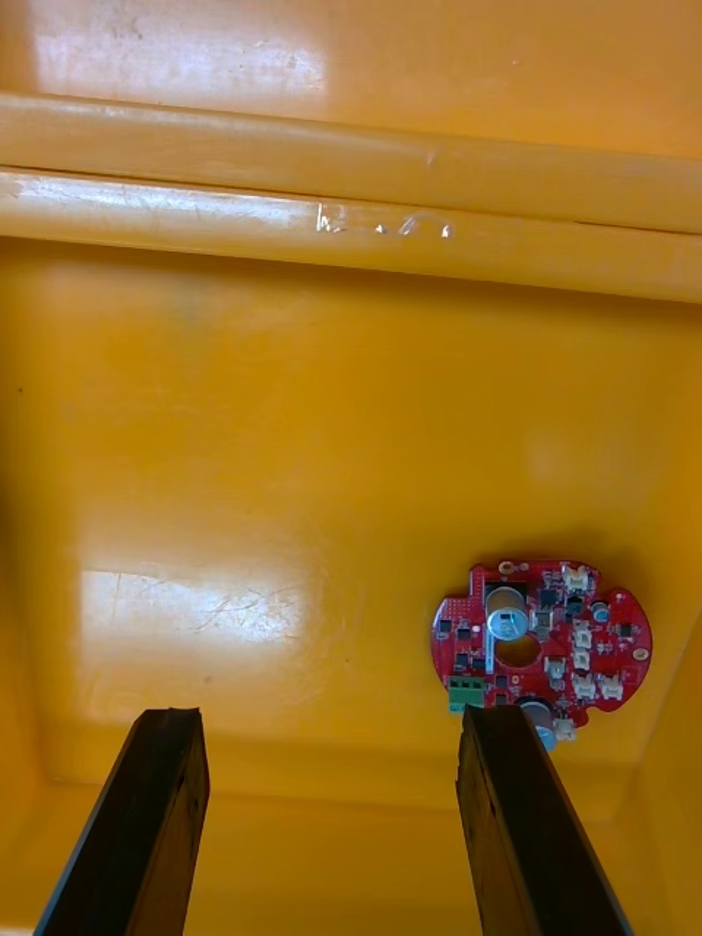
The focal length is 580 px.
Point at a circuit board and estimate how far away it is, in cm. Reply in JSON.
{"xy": [556, 641], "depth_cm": 24.4}
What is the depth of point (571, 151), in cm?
12.9
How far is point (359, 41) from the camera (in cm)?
17.5
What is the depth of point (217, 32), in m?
0.175
